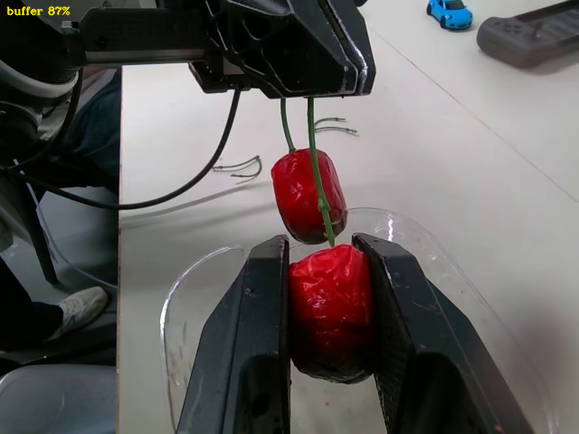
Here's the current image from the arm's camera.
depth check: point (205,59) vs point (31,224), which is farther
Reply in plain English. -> Point (31,224), it's more distant.
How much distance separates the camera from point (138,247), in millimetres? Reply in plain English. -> I'd estimate 302 mm.
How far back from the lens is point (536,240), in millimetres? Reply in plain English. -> I'd say 273 mm.
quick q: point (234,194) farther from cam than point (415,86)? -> no
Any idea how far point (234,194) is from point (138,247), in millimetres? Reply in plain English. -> Looks like 95 mm.
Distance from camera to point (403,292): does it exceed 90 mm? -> no
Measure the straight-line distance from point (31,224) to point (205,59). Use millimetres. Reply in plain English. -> It comes to 973 mm.
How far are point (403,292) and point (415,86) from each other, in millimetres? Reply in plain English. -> The distance is about 430 mm.
